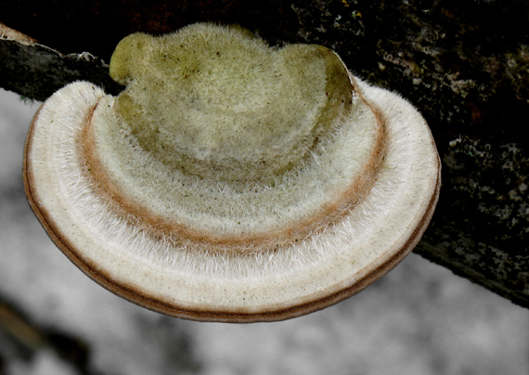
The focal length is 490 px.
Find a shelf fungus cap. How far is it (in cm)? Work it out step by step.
Pixel: (230, 176)
Edge pixels: (24, 165), (436, 187)
Size in the image = sqrt((436 - 24)^2 + (187 - 165)^2) = 413 px
Real size: about 7.0 cm
Depth = focal length * real size / size in the image = 490 * 7.0 / 413 = 8.3 cm
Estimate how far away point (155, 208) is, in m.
0.083
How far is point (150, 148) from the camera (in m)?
0.084
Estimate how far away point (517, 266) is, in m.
0.104
